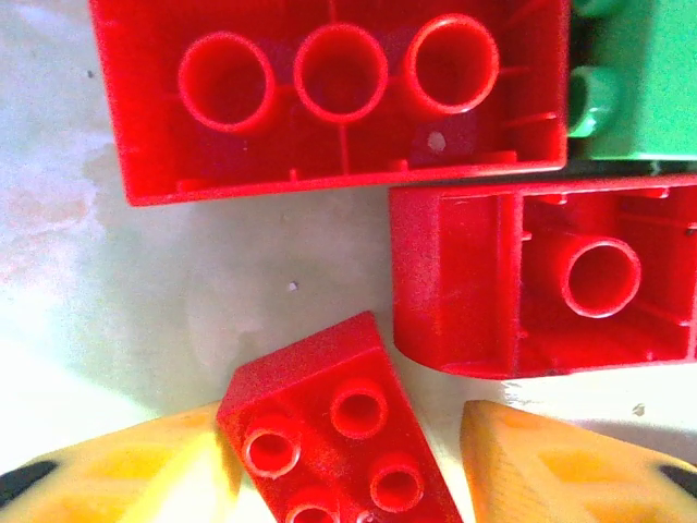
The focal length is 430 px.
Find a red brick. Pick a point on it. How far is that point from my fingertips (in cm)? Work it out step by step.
Where the fingertips would meet: pixel (353, 395), depth ≈ 9.5 cm
Red brick: pixel (327, 436), depth ≈ 7.5 cm
Forward = object depth − fingertip depth = 7.5 − 9.5 = -2.0 cm
Right of the fingertips ≈ -0.5 cm
Down from the fingertips ≈ 0.1 cm
Total distance = √(forward² + right² + down²) = √((-2.0)² + (-0.5)² + 0.1²) = 2.1 cm
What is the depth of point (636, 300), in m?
0.08
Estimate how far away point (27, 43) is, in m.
0.08
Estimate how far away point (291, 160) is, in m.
0.08
